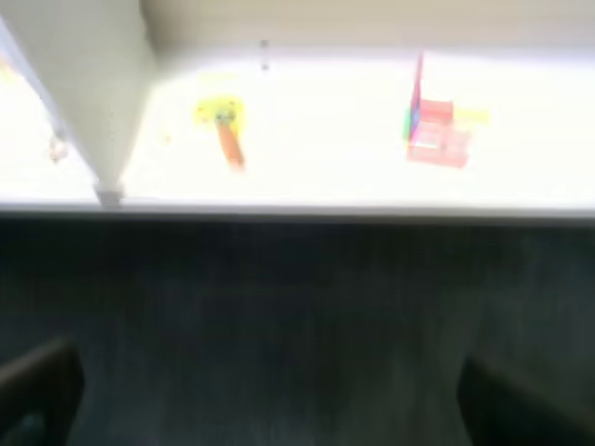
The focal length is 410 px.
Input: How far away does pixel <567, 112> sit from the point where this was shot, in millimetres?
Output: 395
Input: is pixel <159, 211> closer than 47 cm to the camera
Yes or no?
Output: yes
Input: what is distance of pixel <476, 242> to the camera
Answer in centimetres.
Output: 40.6
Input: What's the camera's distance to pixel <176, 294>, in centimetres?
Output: 37.0
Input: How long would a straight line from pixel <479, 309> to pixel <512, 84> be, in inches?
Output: 8.7
